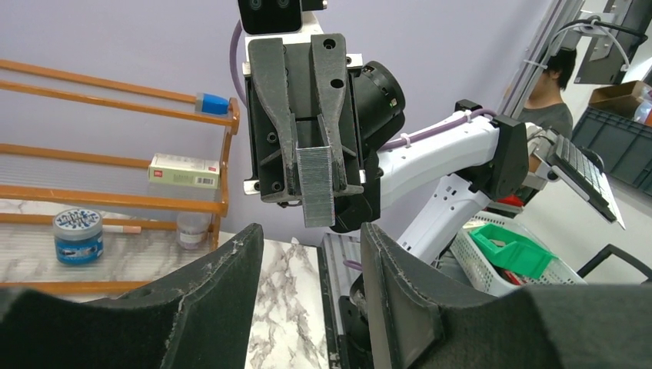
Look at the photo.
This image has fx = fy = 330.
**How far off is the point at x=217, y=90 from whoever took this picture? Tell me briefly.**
The range from the camera to the point at x=217, y=90 is 0.651 metres.

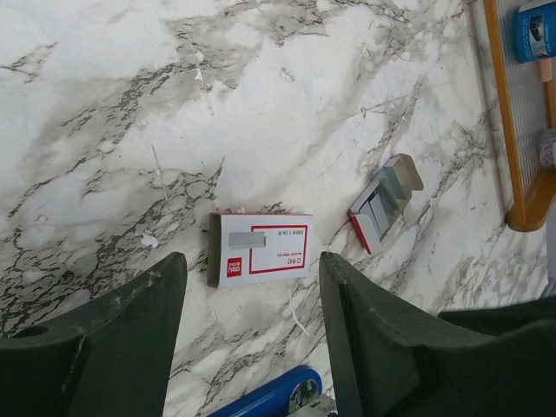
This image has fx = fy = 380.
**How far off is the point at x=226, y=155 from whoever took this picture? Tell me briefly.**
The range from the camera to the point at x=226, y=155 is 0.204 metres.

